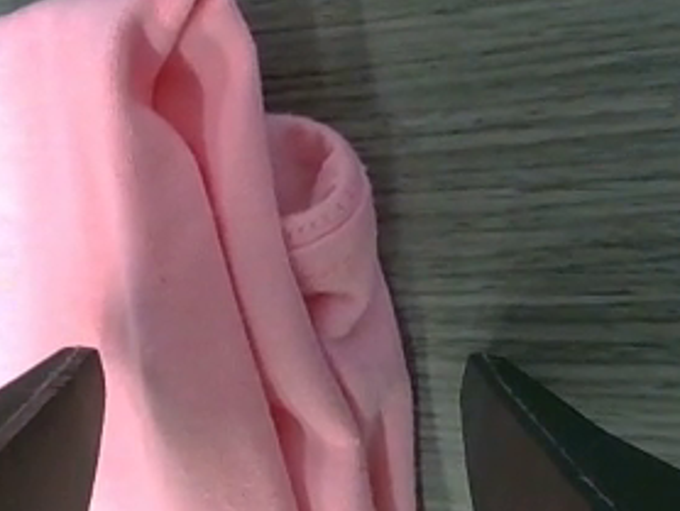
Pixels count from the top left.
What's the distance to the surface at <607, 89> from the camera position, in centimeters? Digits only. 13.3
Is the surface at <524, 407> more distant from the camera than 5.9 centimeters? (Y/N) Y
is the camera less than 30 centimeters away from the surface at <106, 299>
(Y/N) Y
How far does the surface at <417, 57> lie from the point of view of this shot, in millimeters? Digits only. 143
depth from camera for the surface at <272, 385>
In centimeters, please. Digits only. 14.6
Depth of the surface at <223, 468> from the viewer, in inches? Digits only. 5.8
